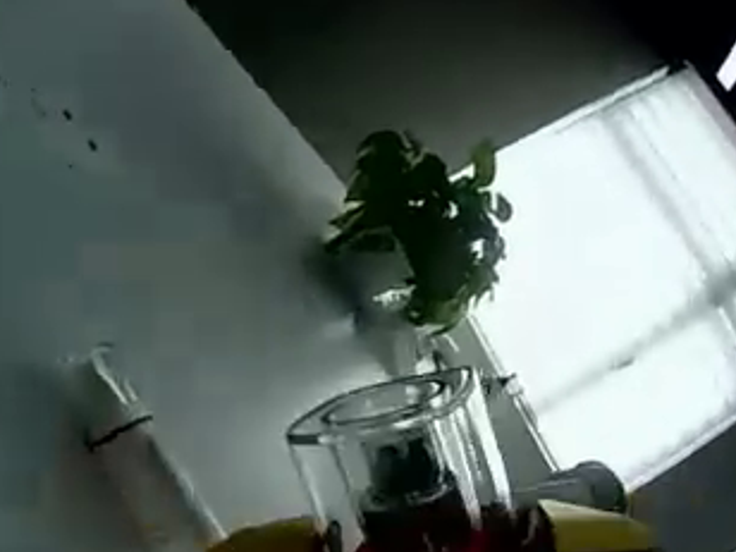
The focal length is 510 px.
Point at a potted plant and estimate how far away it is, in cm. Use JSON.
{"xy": [414, 237], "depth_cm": 85.3}
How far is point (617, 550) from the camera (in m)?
0.082
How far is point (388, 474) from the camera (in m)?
0.095
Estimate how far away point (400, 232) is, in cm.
84.5
